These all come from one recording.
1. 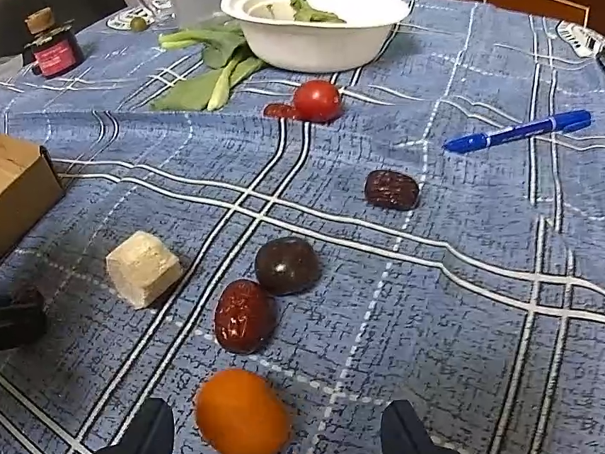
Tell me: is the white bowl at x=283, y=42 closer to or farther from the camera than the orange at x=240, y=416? Farther.
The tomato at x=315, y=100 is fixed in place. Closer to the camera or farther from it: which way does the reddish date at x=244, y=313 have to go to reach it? Farther.
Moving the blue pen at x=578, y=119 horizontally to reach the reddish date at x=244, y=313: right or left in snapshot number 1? Left.
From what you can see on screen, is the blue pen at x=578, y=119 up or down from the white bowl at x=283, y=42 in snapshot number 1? Down.
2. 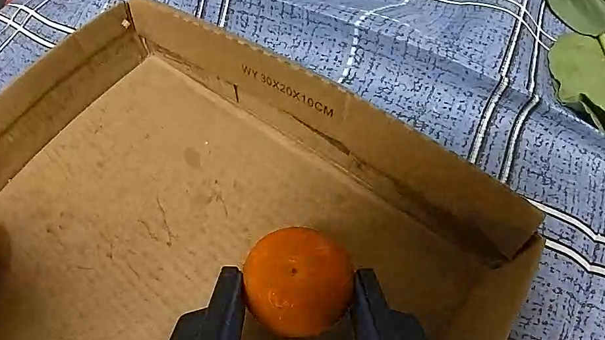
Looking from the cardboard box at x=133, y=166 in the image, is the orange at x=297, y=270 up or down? Down.
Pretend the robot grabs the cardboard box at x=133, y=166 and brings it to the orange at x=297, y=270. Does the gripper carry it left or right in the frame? Right.
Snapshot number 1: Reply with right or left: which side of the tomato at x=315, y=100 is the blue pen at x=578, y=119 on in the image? Right.
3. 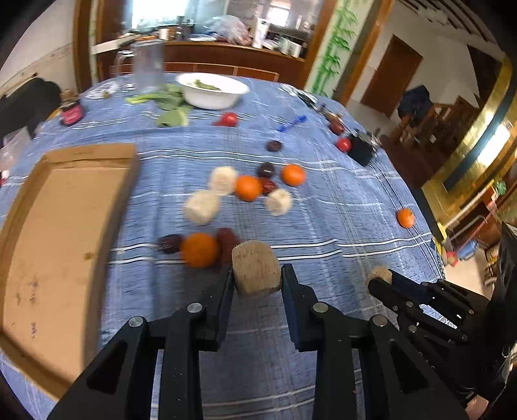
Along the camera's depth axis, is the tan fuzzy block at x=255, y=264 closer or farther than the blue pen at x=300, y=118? Closer.
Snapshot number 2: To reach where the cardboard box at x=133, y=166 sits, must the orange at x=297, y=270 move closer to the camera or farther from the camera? Farther.
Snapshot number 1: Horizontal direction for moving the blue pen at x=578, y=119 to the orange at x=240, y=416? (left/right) Left.
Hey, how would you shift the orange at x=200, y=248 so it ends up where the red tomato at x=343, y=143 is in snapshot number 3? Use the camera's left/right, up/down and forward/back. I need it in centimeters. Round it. 23 centimetres right, then 18 centimetres up, then 20 centimetres forward.
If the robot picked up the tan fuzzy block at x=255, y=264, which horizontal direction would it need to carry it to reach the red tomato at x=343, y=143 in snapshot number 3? Right.
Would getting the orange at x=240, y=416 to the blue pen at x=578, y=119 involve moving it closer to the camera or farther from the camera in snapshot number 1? Farther.
